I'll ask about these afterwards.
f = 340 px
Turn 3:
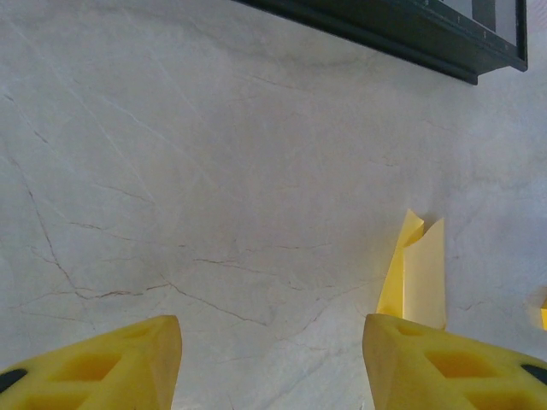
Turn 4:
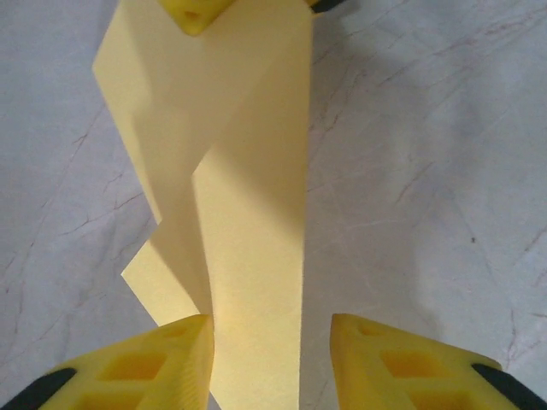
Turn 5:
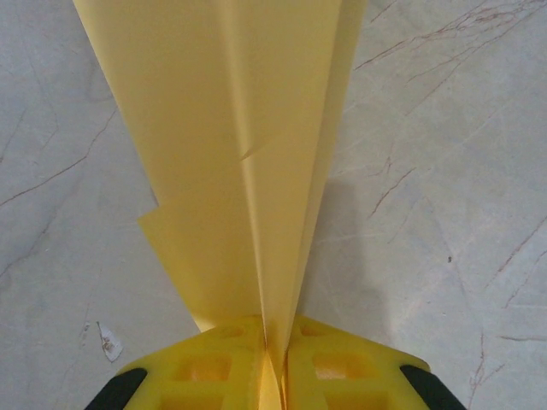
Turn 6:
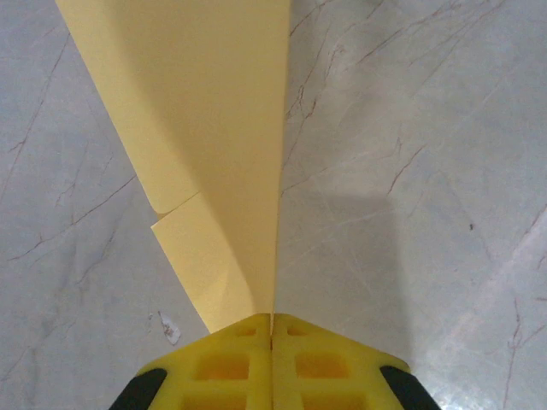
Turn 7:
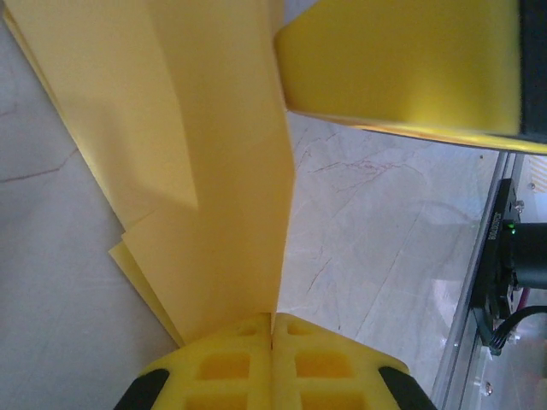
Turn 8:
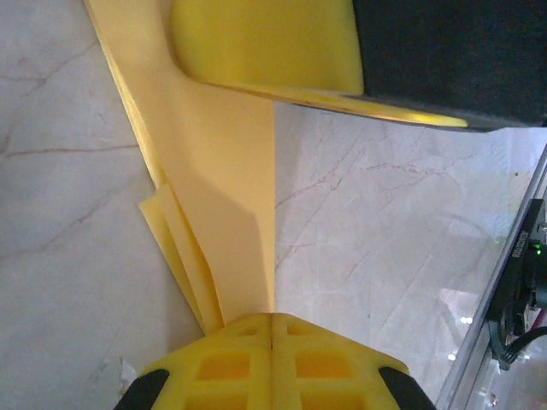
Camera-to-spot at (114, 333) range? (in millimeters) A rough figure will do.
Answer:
70 mm
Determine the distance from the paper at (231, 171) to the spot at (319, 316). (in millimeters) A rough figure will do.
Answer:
63 mm
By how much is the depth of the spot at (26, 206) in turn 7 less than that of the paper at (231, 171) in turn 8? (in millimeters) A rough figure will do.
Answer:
26 mm
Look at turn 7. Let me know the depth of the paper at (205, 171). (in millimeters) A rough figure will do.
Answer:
88 mm
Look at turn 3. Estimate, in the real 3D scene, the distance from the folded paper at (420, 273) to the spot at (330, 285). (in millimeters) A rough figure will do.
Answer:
102 mm
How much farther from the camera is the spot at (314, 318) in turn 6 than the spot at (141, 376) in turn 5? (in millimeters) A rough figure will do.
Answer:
42 mm
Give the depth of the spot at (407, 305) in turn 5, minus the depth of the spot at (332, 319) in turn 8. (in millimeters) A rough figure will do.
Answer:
-29 mm
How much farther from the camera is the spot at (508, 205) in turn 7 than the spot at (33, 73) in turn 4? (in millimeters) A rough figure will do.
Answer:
190 mm
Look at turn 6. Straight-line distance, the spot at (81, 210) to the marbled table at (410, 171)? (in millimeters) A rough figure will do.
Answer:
114 mm
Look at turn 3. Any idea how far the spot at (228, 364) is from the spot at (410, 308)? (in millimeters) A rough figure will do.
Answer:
158 mm
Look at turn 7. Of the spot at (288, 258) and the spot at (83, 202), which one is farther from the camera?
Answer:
the spot at (288, 258)
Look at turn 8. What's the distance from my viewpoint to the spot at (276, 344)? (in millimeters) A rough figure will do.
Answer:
72 mm
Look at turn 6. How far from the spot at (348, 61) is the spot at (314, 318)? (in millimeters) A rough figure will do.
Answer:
83 mm
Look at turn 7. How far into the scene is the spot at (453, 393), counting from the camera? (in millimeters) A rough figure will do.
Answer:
227 mm
